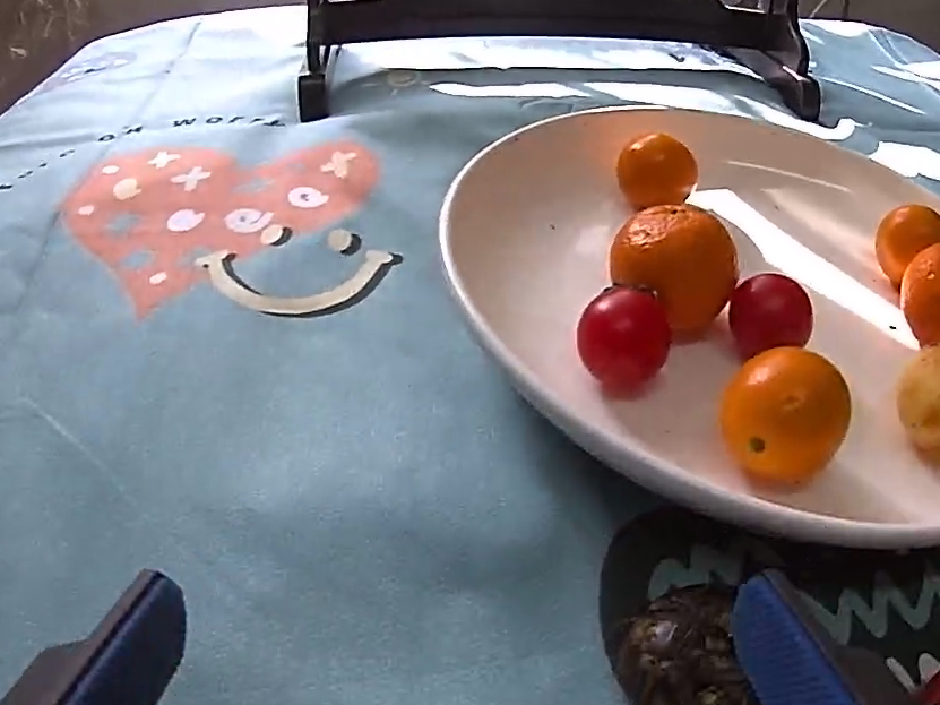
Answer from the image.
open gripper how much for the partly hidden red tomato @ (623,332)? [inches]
1.2 inches.
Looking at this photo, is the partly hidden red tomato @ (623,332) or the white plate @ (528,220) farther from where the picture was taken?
The white plate.
